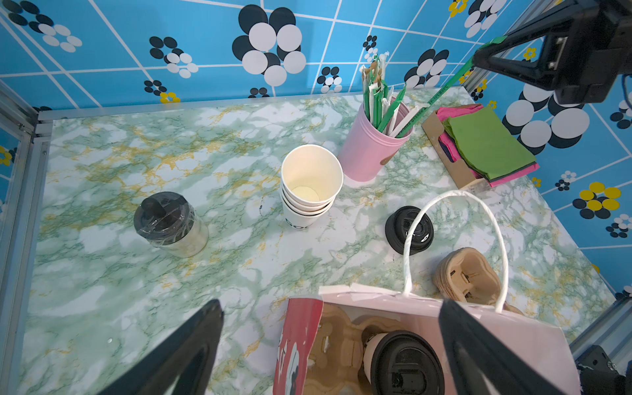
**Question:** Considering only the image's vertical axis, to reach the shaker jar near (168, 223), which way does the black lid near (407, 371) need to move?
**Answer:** up

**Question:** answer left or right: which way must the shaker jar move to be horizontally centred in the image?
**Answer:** right

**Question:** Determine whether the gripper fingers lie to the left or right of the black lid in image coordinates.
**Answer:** left

